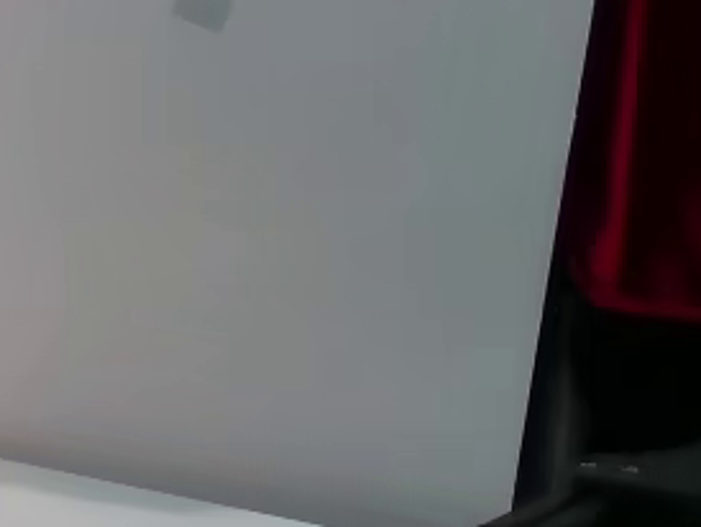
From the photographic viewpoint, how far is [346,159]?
835mm

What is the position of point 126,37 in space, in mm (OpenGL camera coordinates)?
(-122, 124, -842)

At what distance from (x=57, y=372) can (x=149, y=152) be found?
0.443 ft

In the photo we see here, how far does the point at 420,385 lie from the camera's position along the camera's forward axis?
2.768ft

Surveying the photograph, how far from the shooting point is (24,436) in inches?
34.13

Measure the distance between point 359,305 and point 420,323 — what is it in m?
0.034

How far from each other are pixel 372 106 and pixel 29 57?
0.628 feet

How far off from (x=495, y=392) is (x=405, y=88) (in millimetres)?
169

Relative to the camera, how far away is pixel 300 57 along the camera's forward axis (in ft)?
2.731

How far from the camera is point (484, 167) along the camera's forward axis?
32.69 inches

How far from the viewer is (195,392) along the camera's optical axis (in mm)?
855

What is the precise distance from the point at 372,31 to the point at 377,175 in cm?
7.6

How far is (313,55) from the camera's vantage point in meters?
0.832

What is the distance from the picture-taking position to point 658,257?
0.884 meters

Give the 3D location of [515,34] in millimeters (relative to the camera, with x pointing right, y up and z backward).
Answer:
(85, 119, -822)

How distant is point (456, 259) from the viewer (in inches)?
32.92

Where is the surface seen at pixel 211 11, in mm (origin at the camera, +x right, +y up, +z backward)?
(-75, 136, -836)

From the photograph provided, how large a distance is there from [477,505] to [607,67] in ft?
0.818
